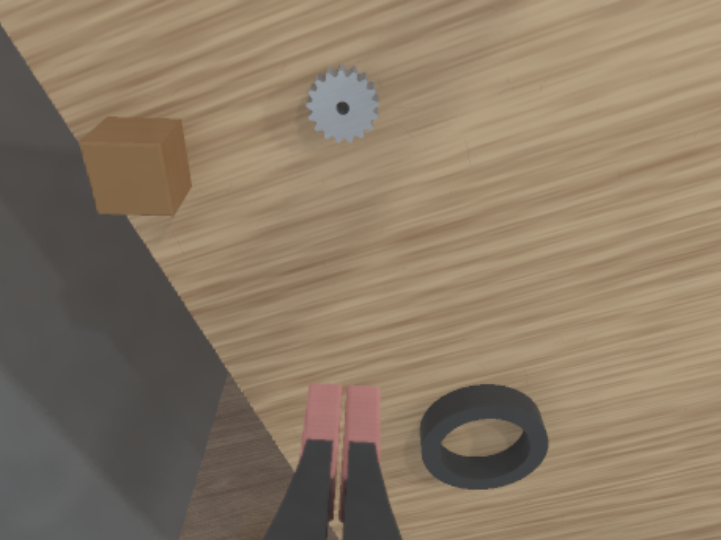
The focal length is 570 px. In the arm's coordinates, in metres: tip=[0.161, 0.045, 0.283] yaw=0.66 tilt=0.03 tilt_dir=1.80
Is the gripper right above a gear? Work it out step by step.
Gear: at (348, 93)
Spot straight below the gripper: (358, 107)
Gap right in the image ≈ -0.005 m
Gap up in the image ≈ 0.008 m
Image right, in the arm's axes = (cos(yaw), sin(yaw)) = (cos(0.66), sin(0.66)) = (0.790, 0.613)
Image up, in the arm's axes = (-sin(yaw), cos(yaw)) = (-0.613, 0.790)
Move = gap right × image right + gap up × image up = -0.005 × (0.790, 0.613) + 0.008 × (-0.613, 0.790) = (-0.009, 0.003) m
Goal = tip + move = (0.161, 0.045) + (-0.009, 0.003) = (0.152, 0.048) m
Distance to move = √((-0.009)² + 0.003²) = 0.009 m
Lined up (within 0.02 m)? 0.009 < 0.02, so yes
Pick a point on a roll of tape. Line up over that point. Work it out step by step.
Roll of tape: at (490, 465)
Spot straight below the gripper: (358, 107)
Gap right in the image ≈ 0.138 m
Gap up in the image ≈ -0.308 m
Image right, in the arm's axes = (cos(yaw), sin(yaw)) = (cos(0.66), sin(0.66)) = (0.790, 0.613)
Image up, in the arm's axes = (-sin(yaw), cos(yaw)) = (-0.613, 0.790)
Move = gap right × image right + gap up × image up = 0.138 × (0.790, 0.613) + (-0.308) × (-0.613, 0.790) = (0.298, -0.159) m
Goal = tip + move = (0.161, 0.045) + (0.298, -0.159) = (0.459, -0.114) m
Distance to move = √(0.298² + (-0.159)²) = 0.338 m
Already lined up (within 0.02 m)? 0.338 ≥ 0.02, so no
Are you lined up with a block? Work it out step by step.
Block: at (137, 166)
Spot straight below the gripper: (358, 107)
Gap right in the image ≈ -0.118 m
Gap up in the image ≈ -0.033 m
Image right, in the arm's axes = (cos(yaw), sin(yaw)) = (cos(0.66), sin(0.66)) = (0.790, 0.613)
Image up, in the arm's axes = (-sin(yaw), cos(yaw)) = (-0.613, 0.790)
Move = gap right × image right + gap up × image up = -0.118 × (0.790, 0.613) + (-0.033) × (-0.613, 0.790) = (-0.073, -0.098) m
Goal = tip + move = (0.161, 0.045) + (-0.073, -0.098) = (0.088, -0.053) m
Distance to move = √((-0.073)² + (-0.098)²) = 0.122 m
Lined up (within 0.02 m)? 0.122 ≥ 0.02, so no
